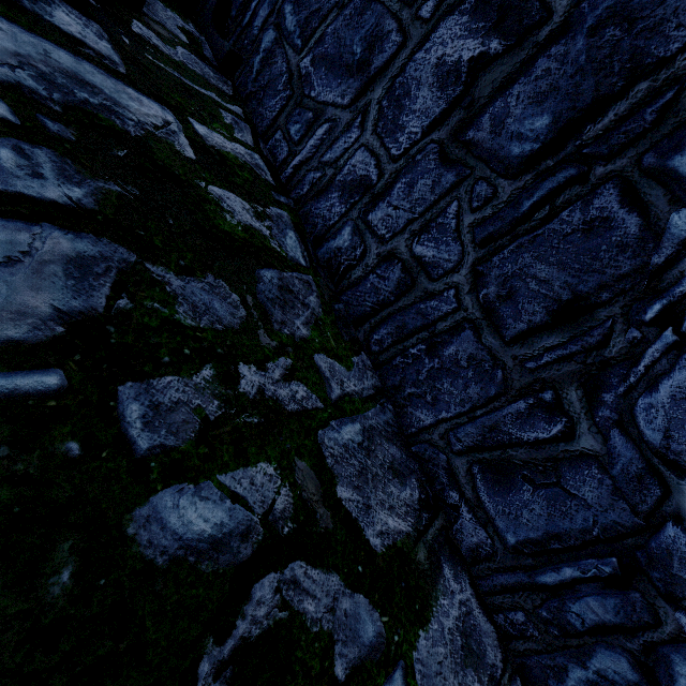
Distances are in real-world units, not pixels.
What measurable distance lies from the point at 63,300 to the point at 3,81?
110 centimetres

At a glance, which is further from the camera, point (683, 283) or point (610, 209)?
point (610, 209)

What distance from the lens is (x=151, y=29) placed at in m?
2.65

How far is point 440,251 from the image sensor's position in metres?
2.19

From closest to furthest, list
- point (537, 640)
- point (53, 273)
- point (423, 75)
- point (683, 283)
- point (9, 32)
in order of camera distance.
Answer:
point (53, 273), point (683, 283), point (9, 32), point (537, 640), point (423, 75)

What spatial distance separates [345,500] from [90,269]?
1.47 metres

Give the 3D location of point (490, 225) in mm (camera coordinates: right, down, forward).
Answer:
(866, -690, 2016)

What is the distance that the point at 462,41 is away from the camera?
209 cm

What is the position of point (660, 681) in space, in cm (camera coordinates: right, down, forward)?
(150, 160, 162)

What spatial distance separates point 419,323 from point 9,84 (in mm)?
2319

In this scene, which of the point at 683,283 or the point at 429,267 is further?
the point at 429,267

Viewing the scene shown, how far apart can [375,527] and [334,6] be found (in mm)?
3627

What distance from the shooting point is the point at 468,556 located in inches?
83.7

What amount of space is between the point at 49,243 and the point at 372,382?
183 centimetres

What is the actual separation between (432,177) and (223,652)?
2496 millimetres

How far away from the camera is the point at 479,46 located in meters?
2.03

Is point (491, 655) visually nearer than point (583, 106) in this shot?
No

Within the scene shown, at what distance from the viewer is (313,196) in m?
2.79

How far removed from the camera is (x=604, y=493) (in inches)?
68.1

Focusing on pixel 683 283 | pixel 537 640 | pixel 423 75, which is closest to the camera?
pixel 683 283

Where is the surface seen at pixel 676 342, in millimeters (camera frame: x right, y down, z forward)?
(1462, -2, 1502)

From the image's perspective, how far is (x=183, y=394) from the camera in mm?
1334

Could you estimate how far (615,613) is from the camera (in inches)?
67.4
